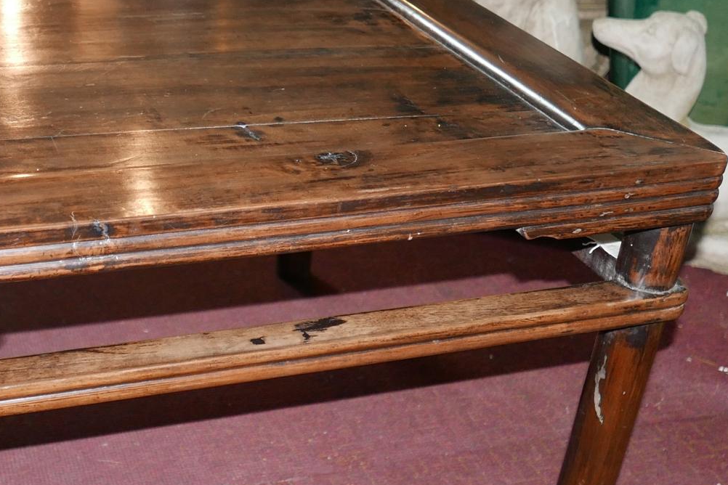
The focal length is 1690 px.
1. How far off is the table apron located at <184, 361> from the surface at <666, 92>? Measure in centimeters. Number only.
119
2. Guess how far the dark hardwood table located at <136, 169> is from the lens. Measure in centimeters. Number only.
133
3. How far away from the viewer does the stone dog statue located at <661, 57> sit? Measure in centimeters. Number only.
224
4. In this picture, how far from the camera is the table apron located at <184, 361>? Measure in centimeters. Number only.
135
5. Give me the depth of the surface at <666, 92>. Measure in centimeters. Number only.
228
